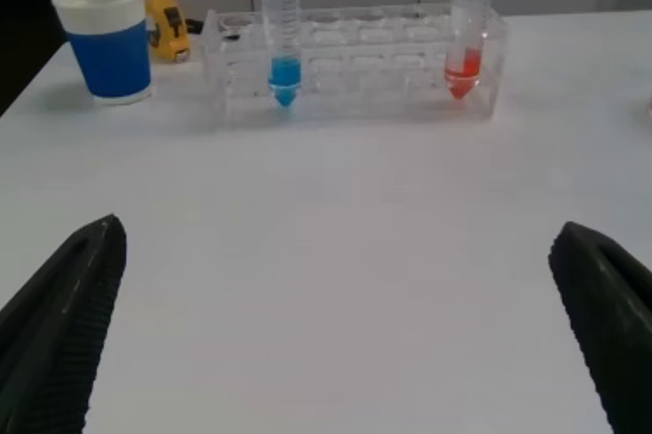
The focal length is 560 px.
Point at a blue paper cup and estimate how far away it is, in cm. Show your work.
Location: (101, 7)
Opposite edges: (71, 45), (145, 40)
Apparent size = sqrt((145 - 71)^2 + (45 - 40)^2) = 74 px
Actual size ≈ 6.3 cm
Distance from the camera = focal length * actual size / apparent size = 560 * 6.3 / 74 = 47.7 cm
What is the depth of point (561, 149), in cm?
42.4
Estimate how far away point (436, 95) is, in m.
0.470
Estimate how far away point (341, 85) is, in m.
0.461
